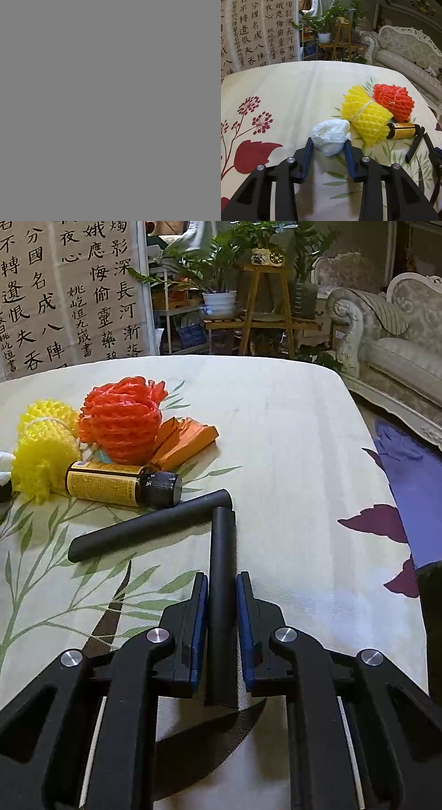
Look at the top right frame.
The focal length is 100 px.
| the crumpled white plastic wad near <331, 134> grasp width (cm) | 4.2 |
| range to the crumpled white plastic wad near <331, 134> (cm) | 10.4 |
